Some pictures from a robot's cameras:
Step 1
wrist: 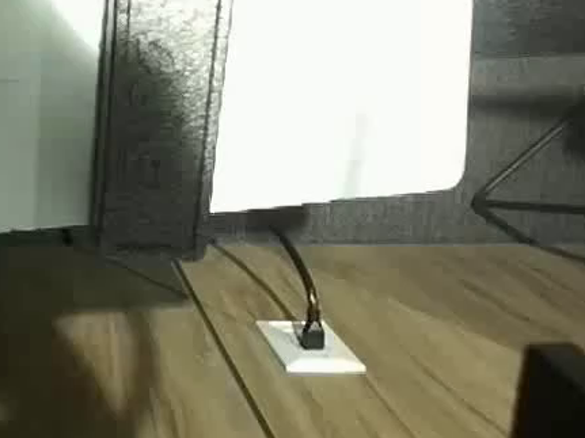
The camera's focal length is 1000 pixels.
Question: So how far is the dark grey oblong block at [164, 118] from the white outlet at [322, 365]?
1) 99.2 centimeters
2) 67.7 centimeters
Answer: 2

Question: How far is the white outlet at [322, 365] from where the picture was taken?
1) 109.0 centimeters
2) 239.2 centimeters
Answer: 1

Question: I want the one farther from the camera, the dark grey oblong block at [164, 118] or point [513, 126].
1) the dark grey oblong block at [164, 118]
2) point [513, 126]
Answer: 2

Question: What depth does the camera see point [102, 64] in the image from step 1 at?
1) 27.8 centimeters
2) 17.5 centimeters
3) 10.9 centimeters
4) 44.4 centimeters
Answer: 4

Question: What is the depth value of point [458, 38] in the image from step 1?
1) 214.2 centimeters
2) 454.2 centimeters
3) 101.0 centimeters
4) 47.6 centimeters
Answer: 4

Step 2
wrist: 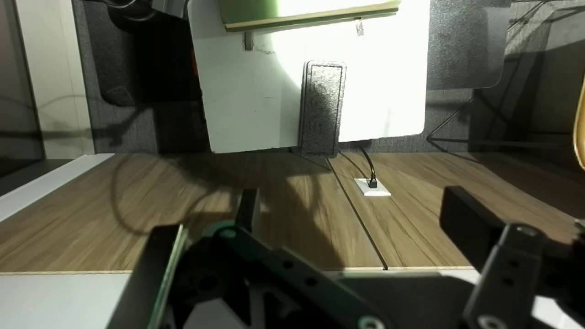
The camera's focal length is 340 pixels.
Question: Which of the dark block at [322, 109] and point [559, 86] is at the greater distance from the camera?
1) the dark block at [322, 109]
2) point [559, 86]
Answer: 2

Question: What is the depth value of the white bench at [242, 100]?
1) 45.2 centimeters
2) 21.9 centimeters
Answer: 1

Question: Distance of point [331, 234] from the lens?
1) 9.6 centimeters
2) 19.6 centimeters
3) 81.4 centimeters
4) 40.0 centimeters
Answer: 3

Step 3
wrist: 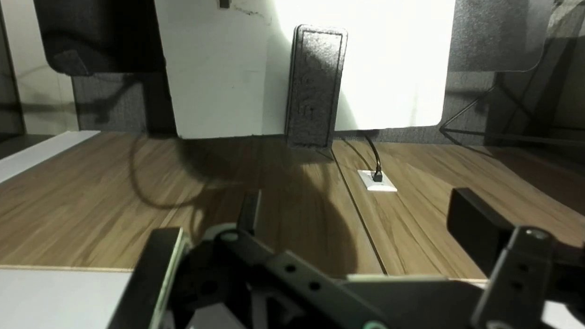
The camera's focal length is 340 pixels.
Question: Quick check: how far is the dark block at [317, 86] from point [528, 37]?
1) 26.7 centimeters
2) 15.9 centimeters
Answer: 1

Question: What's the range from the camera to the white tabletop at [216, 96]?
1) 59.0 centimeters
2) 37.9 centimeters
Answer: 2

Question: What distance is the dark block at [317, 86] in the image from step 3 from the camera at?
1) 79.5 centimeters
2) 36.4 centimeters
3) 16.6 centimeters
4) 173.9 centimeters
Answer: 2

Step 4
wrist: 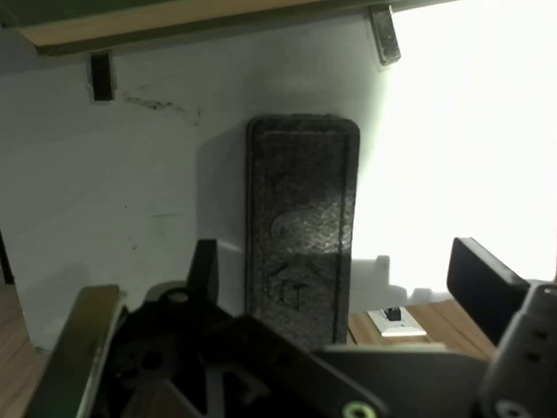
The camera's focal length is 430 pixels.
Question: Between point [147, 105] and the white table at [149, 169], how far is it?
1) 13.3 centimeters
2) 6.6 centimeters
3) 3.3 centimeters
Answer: 3

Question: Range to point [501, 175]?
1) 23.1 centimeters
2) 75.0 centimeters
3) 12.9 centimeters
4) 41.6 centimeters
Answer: 1

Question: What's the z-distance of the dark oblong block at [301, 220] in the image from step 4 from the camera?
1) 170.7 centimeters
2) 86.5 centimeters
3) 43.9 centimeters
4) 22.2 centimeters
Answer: 4

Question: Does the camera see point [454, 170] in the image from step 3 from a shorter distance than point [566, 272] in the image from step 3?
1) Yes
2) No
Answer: 2

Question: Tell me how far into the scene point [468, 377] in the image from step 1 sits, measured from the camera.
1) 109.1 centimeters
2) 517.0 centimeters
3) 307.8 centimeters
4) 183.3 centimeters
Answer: 1

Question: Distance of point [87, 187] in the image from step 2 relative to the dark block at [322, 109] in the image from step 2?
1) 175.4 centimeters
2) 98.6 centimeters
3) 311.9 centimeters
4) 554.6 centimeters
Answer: 2

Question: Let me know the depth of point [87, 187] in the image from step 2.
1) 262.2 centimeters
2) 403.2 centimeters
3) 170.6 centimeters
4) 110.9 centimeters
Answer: 4

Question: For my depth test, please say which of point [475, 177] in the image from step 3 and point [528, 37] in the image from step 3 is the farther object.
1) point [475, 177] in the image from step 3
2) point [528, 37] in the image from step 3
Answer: 1

